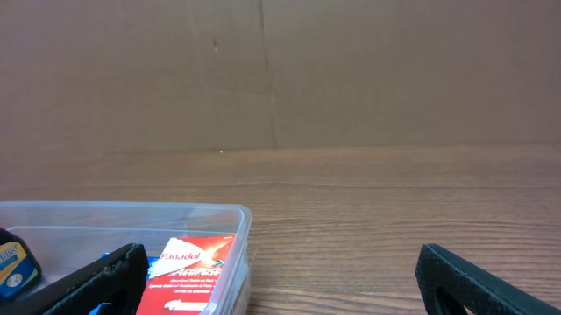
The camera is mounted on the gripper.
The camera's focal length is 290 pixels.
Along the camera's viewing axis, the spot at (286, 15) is 52.1 centimetres out.
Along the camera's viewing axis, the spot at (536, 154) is 51.4 centimetres out.
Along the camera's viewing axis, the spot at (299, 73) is 56.4 centimetres out.
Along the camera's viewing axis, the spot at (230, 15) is 53.4 centimetres out.
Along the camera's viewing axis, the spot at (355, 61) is 54.1 centimetres out.
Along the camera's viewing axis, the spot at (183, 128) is 65.7 centimetres out.
